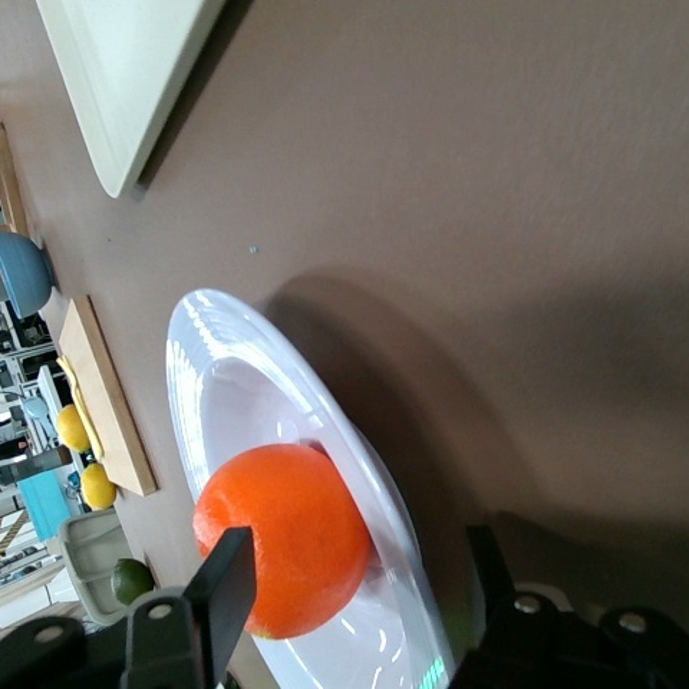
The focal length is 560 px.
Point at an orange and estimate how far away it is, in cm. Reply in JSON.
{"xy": [284, 491], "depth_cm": 19.2}
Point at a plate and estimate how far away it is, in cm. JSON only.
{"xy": [243, 391], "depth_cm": 25.5}
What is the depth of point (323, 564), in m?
0.19
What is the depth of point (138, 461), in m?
0.63
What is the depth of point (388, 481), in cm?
19.0
